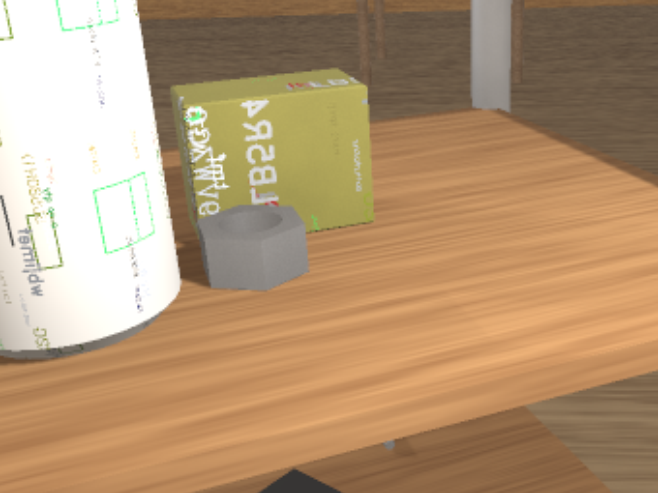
1. Tell me how far into the scene the nut located at (252,252) sits, measured from the camera. [millimetres] Roughly is fine. Tell me briefly.
275 millimeters, roughly.
2. So how far away from us is the spot at pixel (140,120) in this picture in millimetres? Roughly is fine. Answer in a sentence.
I'd estimate 242 millimeters.
3. Please tell me the depth of the spot at pixel (45,468) as seen from the camera. [millimetres] Roughly is fine. Tell me briefly.
199 millimeters.
4. How far from the camera would you say the box located at (277,145) is in millimetres? Roughly is fine. Answer in a sentence.
It's about 309 millimeters away.
